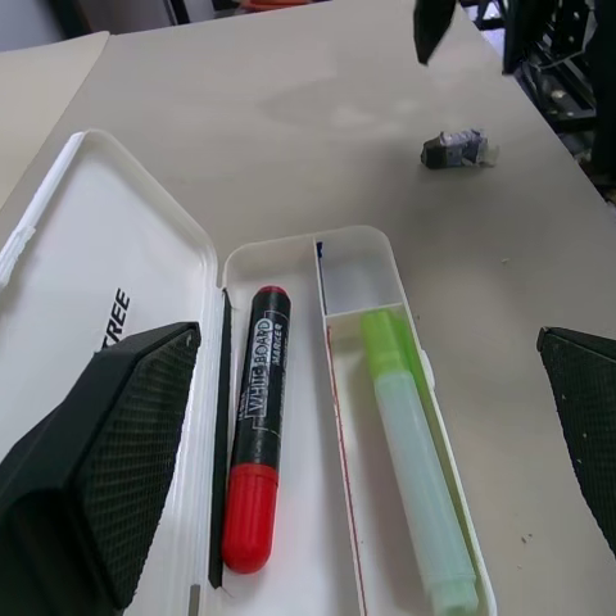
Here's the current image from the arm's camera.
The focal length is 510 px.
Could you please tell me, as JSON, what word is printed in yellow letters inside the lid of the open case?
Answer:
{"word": "FREE", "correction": "The letters are black, not yellow."}
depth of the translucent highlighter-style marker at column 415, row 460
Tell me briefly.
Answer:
Depth: 16.8 cm.
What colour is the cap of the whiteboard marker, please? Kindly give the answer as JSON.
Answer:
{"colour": "red"}
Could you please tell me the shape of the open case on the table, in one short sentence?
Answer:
The open case is rectangular with rounded corners.
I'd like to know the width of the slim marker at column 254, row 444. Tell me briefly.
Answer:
Around 1.6 cm across.
